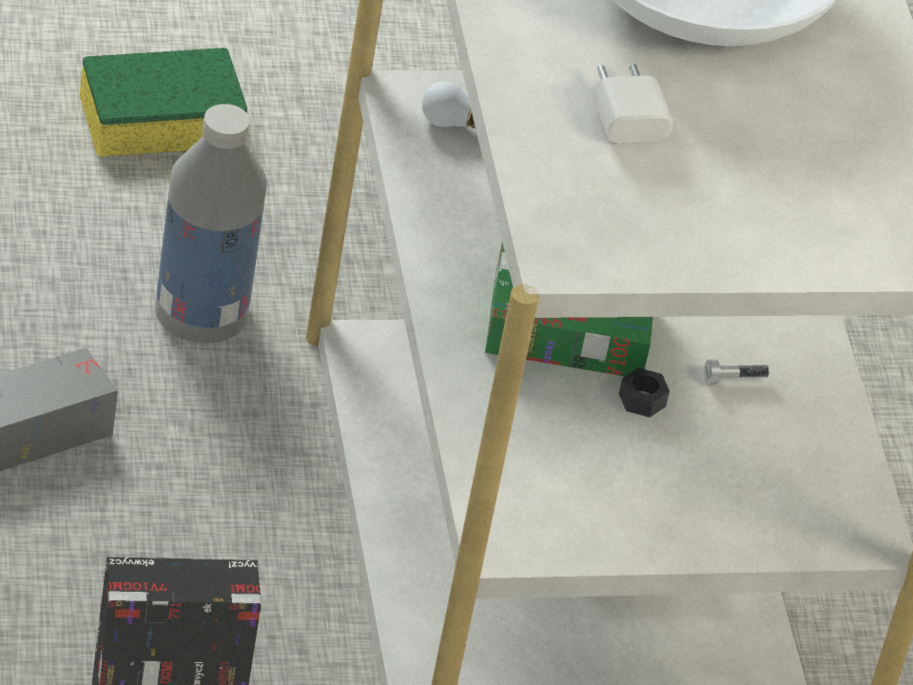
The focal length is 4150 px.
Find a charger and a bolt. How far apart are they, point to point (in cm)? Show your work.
Charger: at (631, 107), depth ≈ 231.3 cm
Bolt: at (732, 371), depth ≈ 251.6 cm
Difference in the image plane ≈ 16.4 cm
Depth difference = 251.6 - 231.3 = 20.3 cm
Distance = √(difference in the image plane² + depth difference²) = √(16.4² + 20.3²) = 26.1 cm
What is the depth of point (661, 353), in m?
2.534
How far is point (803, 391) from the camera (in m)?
2.527
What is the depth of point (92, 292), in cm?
285.5
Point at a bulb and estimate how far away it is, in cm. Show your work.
Pixel: (447, 106)
Opposite edges: (448, 82), (448, 126)
Size in pixels = 126 - 82 = 44 px
True size ≈ 2.8 cm
Distance = focal length · true size / size in pixels = 4150 · 2.8 / 44 = 264.1 cm
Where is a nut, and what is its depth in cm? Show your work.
Pixel: (645, 384)
Opposite edges: (620, 386), (667, 398)
Size in pixels = √((667 - 620)² + (398 - 386)²) = 49 px
True size ≈ 2.9 cm
Distance = focal length · true size / size in pixels = 4150 · 2.9 / 49 = 245.6 cm
